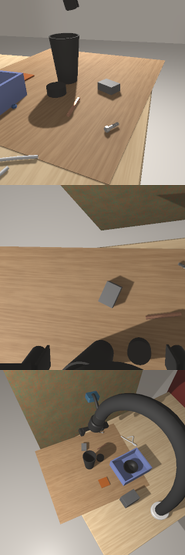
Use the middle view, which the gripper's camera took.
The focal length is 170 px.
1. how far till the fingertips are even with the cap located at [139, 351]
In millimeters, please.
Roughly 149 millimeters.
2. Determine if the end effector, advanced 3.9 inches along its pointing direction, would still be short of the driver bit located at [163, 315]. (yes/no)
Yes.
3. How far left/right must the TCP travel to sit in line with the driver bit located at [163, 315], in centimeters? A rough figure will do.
Right 10 centimeters.
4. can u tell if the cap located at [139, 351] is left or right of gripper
Right.
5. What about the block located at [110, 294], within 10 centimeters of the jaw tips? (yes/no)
No.
